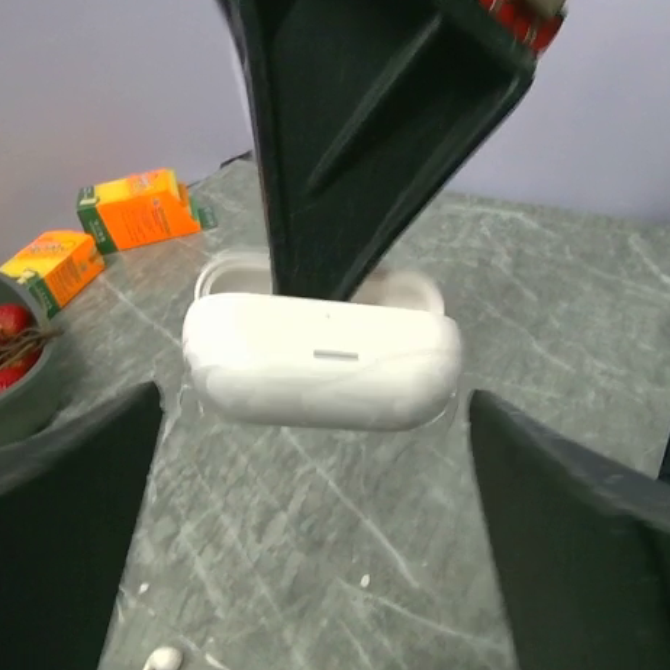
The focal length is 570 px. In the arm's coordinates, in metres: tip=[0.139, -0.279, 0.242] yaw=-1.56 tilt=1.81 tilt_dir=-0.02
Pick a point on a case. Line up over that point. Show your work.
Case: pixel (324, 360)
Going straight down, the gripper lands at: (314, 400)
Offset right in the image: about 0.005 m
Offset up in the image: about -0.013 m (measured parallel to the ground, though from here the point appears above the landing spot)
Image right, in the arm's axes = (cos(yaw), sin(yaw)) = (cos(-1.56), sin(-1.56)) = (0.011, -1.000)
Image up, in the arm's axes = (-sin(yaw), cos(yaw)) = (1.000, 0.011)
Move = offset right * image right + offset up * image up = 0.005 * (0.011, -1.000) + (-0.013) * (1.000, 0.011) = (-0.013, -0.005) m
New position = tip + move = (0.139, -0.279) + (-0.013, -0.005) = (0.126, -0.284) m
Length of the move = sqrt((-0.013)^2 + (-0.005)^2) = 0.014 m
Lined up before moving (within 0.02 m)? 0.014 < 0.02, so yes
